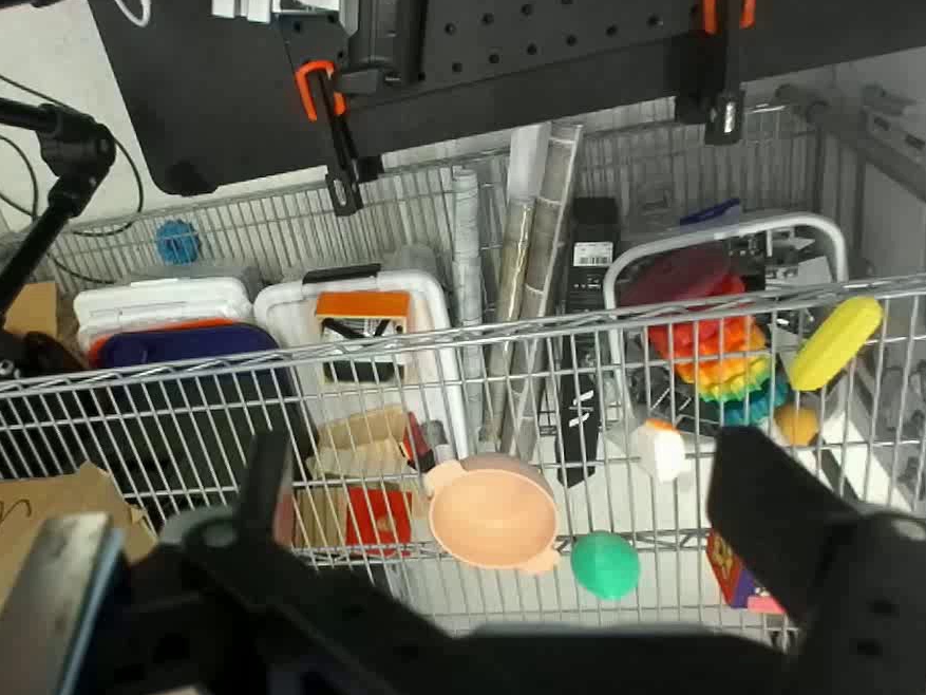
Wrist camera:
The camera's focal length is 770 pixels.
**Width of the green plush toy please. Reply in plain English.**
Best guess: 6.4 cm.

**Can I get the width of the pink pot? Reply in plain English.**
Roughly 11.7 cm.

